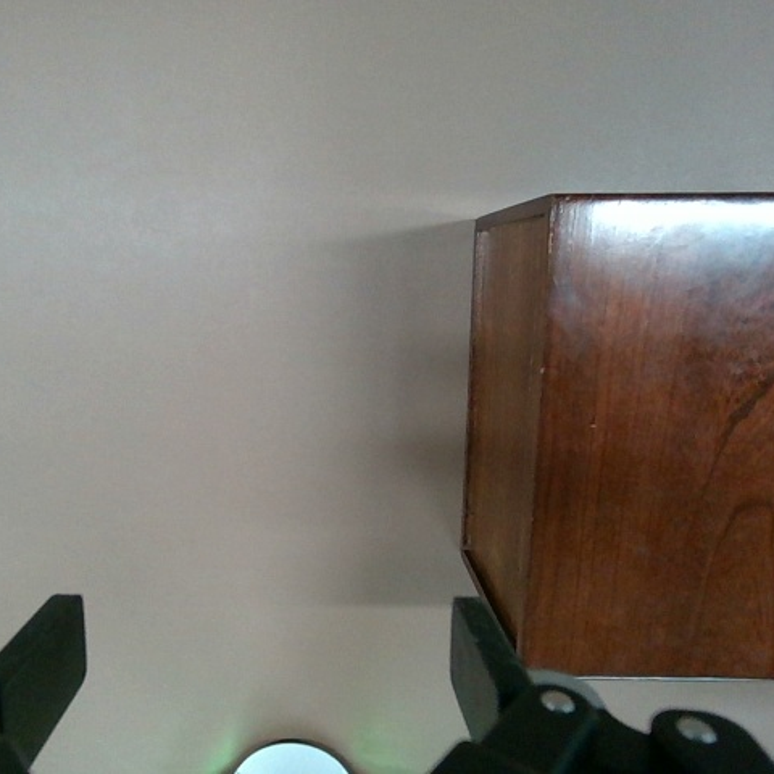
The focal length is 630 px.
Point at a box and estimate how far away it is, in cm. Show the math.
Position in the image: (657, 436)
Edge pixels: (639, 195), (639, 674)
Size in the image = 674 - 195 = 479 px
Actual size ≈ 34.0 cm
Distance = focal length · actual size / size in the image = 630 · 34.0 / 479 = 44.7 cm
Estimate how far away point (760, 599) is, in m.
0.443
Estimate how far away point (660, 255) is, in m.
0.400
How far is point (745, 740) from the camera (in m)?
0.092
